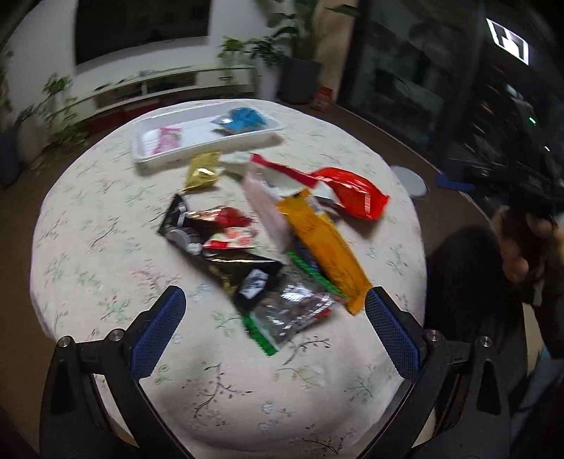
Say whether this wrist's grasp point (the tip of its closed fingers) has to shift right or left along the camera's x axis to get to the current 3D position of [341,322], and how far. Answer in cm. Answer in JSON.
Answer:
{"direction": "right", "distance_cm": 7.1}

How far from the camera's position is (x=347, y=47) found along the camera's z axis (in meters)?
1.97

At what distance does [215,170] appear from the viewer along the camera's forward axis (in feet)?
1.11

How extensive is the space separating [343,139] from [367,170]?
14.6 cm

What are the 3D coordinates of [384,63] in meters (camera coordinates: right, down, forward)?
(1.458, -2.195, 2.030)

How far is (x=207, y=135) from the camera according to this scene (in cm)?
45.9

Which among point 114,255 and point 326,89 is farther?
point 326,89

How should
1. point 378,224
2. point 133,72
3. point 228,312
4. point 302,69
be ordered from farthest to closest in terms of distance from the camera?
point 302,69
point 133,72
point 378,224
point 228,312

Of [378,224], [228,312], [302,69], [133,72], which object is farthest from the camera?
[302,69]

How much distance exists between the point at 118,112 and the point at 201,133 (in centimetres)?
201.8

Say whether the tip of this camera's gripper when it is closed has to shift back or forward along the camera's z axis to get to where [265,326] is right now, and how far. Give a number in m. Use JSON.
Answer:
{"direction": "forward", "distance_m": 0.066}

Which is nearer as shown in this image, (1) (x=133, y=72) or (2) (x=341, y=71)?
(1) (x=133, y=72)

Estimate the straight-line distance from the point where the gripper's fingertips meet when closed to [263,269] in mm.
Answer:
87

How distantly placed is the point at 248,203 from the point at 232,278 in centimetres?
13.2

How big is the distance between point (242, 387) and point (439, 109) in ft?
9.89

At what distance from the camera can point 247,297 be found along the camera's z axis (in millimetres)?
210

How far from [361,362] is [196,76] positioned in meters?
2.42

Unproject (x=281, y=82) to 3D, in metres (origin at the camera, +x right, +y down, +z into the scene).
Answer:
(0.082, -1.743, 2.205)

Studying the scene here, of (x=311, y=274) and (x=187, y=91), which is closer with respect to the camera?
(x=311, y=274)

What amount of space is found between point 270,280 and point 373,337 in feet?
0.43

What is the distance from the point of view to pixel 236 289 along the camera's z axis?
0.707ft

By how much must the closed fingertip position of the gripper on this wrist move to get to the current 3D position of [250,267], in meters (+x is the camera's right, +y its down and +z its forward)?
(-0.025, 0.005, 0.087)

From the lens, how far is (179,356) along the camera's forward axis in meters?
0.17

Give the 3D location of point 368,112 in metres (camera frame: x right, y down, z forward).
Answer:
(1.329, -1.638, 2.596)

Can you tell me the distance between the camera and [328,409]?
15.0 centimetres

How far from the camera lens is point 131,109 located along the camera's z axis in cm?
163.2

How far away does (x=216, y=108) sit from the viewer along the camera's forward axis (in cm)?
50.9
